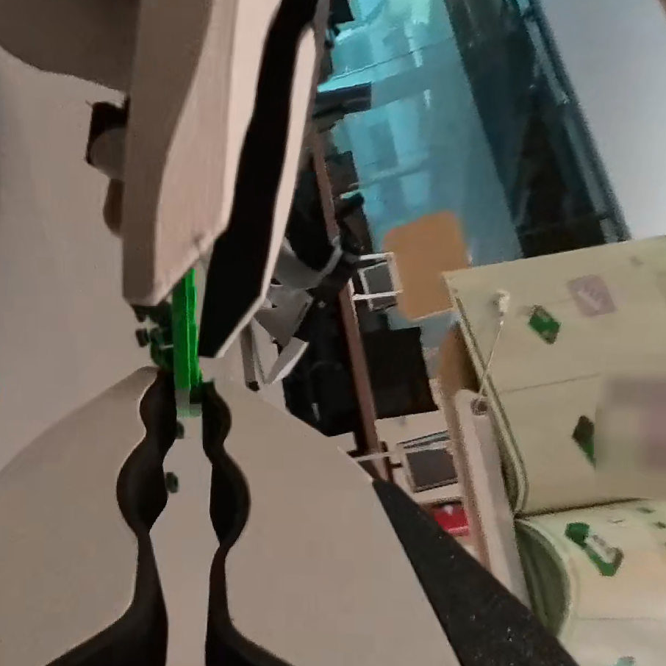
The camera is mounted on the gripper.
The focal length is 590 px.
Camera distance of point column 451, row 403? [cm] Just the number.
47.2
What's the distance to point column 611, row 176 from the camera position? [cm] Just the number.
460.6
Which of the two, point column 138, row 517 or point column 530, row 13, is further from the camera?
point column 530, row 13
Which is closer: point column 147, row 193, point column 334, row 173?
point column 147, row 193
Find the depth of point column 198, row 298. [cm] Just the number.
40.4
